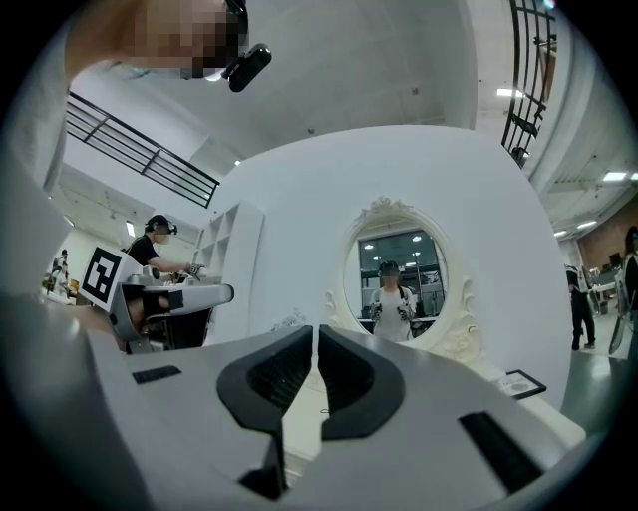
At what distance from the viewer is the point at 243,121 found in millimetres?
3343

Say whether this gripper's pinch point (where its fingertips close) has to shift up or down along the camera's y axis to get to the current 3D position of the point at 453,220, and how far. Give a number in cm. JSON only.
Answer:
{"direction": "up", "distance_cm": 18.8}

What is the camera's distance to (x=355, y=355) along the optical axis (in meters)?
0.066

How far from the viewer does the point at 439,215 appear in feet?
1.819

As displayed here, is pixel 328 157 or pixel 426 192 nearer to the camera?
pixel 426 192

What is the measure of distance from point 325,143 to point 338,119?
347.7 centimetres

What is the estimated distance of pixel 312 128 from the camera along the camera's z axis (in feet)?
12.123

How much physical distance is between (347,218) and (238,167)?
295.8 centimetres

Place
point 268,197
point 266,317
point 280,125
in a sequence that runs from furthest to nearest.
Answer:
point 280,125
point 268,197
point 266,317

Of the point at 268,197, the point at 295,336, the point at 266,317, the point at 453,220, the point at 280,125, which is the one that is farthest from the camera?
the point at 280,125

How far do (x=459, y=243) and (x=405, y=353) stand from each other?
0.663 meters

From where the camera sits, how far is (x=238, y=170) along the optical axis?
8.202ft

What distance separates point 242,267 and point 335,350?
1.141 meters

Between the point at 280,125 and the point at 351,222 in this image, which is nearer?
the point at 351,222

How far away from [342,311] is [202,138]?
5373 millimetres

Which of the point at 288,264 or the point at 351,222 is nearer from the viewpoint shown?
the point at 351,222

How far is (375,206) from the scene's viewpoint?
0.697m

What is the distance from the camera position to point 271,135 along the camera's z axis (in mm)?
3915

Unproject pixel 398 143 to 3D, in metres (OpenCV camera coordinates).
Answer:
(0.521, -0.723, 0.811)

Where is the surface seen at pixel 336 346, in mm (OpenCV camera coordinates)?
(10, 56, 80)

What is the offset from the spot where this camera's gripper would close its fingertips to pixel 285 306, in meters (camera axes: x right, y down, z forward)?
(-0.197, 0.274, 0.742)

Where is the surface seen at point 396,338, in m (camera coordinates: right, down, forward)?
(0.312, 0.358, 0.530)

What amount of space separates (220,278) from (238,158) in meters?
5.247

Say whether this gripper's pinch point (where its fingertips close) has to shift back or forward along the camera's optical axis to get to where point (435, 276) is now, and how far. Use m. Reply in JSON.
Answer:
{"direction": "forward", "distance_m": 0.418}

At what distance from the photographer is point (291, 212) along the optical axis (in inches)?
43.49

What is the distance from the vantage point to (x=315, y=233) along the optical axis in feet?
2.989

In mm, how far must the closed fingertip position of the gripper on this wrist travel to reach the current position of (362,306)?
612
